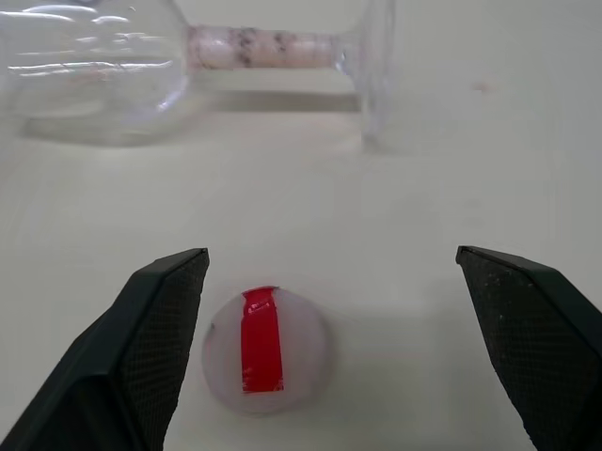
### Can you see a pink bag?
No.

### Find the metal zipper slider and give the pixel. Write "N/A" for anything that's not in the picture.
N/A

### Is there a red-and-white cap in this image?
Yes.

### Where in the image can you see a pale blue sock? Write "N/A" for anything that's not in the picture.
N/A

